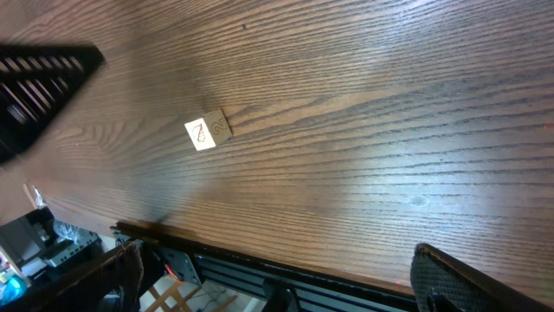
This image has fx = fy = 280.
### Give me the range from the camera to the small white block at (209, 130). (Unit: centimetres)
27.0 centimetres

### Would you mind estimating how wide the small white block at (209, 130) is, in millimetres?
39 millimetres

